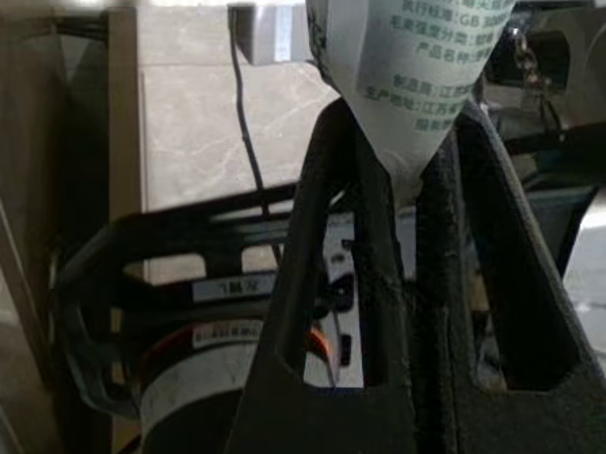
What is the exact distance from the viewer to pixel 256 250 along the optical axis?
0.39 metres

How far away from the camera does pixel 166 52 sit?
4.806ft

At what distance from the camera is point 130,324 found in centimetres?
39.0

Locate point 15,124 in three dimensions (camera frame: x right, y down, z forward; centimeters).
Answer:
(-31.2, -11.3, 96.2)

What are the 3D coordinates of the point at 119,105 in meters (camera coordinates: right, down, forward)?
(-0.259, -0.174, 1.254)

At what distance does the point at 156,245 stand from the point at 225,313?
41 millimetres

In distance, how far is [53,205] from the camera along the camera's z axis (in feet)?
3.90

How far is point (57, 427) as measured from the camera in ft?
3.71

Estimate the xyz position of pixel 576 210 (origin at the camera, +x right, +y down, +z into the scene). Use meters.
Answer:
(0.123, -0.007, 0.390)

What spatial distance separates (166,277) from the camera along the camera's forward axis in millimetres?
389

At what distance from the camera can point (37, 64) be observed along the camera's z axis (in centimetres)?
119.5

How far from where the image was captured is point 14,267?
88.4cm

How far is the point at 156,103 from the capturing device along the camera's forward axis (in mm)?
1567
